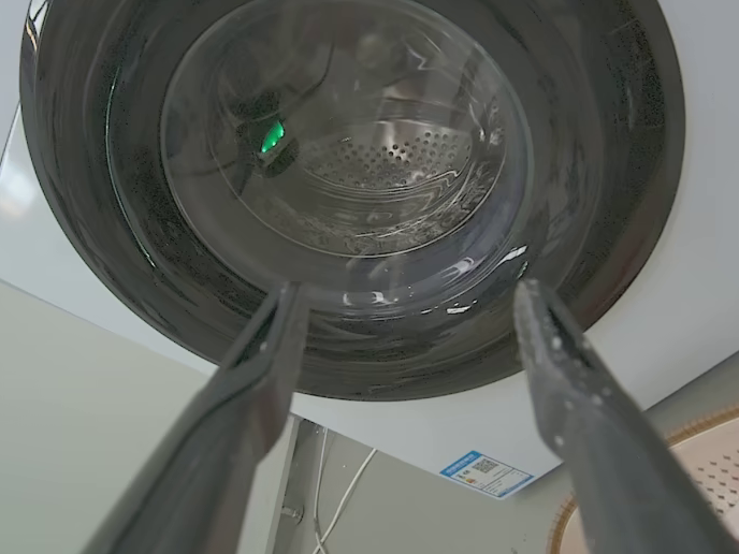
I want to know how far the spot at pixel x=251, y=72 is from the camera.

41 cm.

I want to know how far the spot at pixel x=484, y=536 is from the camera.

81 cm.

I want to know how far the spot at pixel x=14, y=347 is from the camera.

125 cm.

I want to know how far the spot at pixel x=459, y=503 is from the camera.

90 cm.

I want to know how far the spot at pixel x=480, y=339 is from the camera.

51 cm.

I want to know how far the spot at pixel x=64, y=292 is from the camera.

54 cm.

